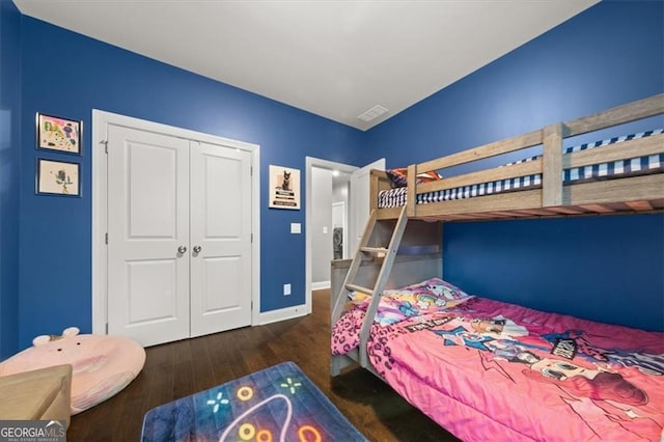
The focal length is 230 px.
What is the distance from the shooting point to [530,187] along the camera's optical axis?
1.25 m

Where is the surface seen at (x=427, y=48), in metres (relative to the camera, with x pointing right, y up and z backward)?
(0.87, 1.57, -2.13)

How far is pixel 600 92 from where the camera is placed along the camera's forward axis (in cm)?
171

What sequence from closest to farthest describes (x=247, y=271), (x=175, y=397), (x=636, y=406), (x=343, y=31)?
(x=636, y=406) < (x=175, y=397) < (x=343, y=31) < (x=247, y=271)

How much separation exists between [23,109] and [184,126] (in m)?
1.08

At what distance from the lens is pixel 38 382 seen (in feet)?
3.71

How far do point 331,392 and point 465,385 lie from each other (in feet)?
3.11

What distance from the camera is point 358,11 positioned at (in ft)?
5.83

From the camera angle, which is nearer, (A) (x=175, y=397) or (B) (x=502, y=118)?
(A) (x=175, y=397)

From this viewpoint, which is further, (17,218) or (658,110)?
(17,218)

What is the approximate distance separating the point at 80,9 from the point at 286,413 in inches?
127

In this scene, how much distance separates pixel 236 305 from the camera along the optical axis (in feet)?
8.89

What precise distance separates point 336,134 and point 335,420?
10.8 ft

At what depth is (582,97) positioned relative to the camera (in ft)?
5.87

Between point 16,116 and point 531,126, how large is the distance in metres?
4.15

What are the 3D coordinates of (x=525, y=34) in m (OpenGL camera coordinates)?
(1.63, 1.57, -1.98)

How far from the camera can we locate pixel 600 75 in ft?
5.63

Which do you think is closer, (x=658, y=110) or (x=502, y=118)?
(x=658, y=110)

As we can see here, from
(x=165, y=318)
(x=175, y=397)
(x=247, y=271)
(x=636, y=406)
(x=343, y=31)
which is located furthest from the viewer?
(x=247, y=271)

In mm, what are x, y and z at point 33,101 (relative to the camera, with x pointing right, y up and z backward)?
(-2382, 957, -1875)

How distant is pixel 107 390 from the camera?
60.2 inches

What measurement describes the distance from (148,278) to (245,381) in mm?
1433

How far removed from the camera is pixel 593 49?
1.74 m
